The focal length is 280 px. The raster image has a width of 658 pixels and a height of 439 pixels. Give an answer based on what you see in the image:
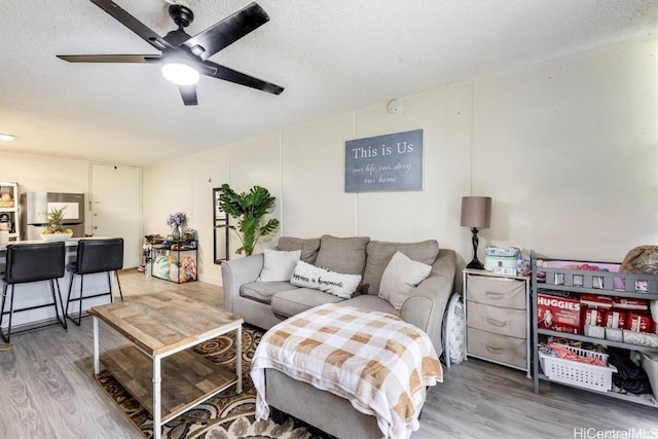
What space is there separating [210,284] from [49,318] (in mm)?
2085

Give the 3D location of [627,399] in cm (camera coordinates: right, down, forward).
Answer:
(181, 109, 172)

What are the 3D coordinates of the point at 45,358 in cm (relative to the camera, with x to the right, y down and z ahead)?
(-243, 119, 244)

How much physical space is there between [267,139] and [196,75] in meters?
2.48

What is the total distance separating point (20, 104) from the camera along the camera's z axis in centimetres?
298

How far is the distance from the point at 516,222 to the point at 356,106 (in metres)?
2.02

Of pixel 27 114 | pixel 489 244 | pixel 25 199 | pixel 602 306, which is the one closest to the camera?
pixel 602 306

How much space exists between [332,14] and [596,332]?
8.55ft

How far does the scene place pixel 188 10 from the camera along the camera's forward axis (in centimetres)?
162

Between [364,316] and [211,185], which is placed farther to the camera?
[211,185]

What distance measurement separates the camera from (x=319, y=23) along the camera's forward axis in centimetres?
179

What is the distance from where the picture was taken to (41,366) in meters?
2.31

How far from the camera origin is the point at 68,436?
1585 mm

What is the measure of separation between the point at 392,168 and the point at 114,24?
8.20ft

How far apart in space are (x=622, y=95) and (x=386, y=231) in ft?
6.97

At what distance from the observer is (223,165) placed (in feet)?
16.2

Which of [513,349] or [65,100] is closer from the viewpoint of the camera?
[513,349]

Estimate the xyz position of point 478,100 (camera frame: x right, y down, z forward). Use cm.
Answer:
(137, -109, 260)

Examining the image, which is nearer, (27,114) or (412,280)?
(412,280)

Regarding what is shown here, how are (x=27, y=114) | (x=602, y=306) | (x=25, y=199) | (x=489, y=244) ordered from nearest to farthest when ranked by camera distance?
(x=602, y=306) < (x=489, y=244) < (x=27, y=114) < (x=25, y=199)

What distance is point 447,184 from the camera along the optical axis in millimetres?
2771

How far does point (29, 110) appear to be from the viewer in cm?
316

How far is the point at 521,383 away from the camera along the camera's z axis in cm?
205
